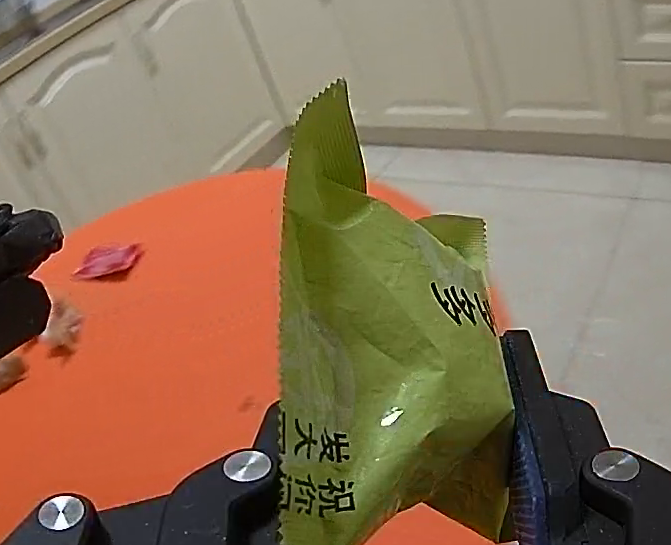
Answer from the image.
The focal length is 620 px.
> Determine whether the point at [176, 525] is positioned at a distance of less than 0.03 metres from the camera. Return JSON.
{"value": false}
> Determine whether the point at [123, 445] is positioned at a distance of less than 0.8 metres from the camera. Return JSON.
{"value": true}
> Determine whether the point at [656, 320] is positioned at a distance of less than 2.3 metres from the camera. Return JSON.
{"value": true}
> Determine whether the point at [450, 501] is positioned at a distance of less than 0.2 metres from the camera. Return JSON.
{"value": true}
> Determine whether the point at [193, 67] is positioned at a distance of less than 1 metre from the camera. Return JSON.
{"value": false}
